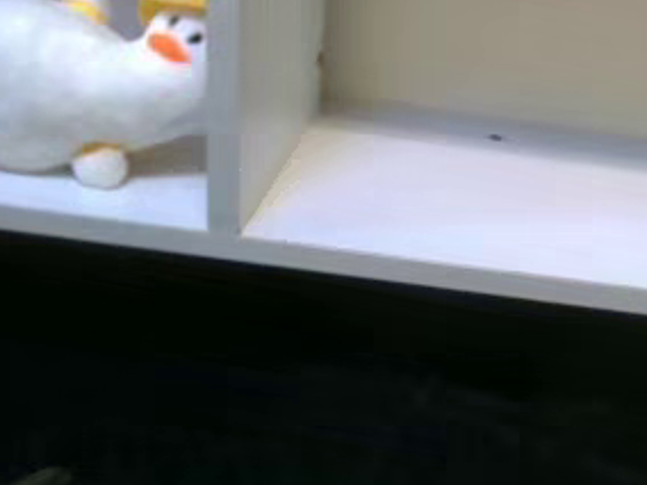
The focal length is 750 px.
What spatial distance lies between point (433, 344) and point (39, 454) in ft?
0.636

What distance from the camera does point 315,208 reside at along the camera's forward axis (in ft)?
1.133

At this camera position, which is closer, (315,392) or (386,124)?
(315,392)

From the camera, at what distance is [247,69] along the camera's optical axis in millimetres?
301

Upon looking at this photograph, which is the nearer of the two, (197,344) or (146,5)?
(146,5)

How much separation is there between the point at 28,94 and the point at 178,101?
0.059 m

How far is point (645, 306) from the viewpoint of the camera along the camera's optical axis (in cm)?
29.5

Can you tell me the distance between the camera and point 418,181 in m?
0.382

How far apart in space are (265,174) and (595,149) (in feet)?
0.711

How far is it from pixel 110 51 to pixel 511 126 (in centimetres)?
25.0

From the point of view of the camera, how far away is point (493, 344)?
1.325 feet

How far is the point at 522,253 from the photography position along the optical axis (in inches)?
12.50

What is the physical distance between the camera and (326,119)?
0.459 metres

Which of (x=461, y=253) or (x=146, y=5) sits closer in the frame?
(x=461, y=253)

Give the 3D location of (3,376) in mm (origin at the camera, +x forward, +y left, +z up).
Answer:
(370, 145, -63)

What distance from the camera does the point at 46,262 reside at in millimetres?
464

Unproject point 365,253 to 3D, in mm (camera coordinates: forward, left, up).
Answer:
(309, -18, -5)
